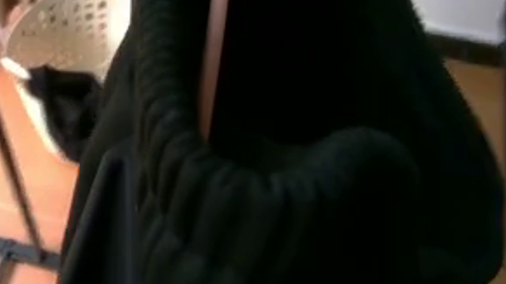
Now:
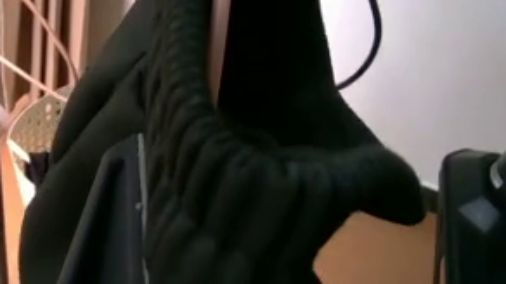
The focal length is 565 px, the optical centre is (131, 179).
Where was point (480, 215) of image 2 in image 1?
out of view
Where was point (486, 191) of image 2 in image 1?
out of view
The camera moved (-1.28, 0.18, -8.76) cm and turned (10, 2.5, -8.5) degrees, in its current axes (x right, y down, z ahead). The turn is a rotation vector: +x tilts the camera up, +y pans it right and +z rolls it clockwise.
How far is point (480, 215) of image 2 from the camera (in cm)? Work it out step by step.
Same point in image 1: out of view, so can't triangulate
Depth ≈ 59.2 cm
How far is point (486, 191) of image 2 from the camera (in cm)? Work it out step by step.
Same point in image 1: out of view, so can't triangulate
Depth ≈ 60.8 cm
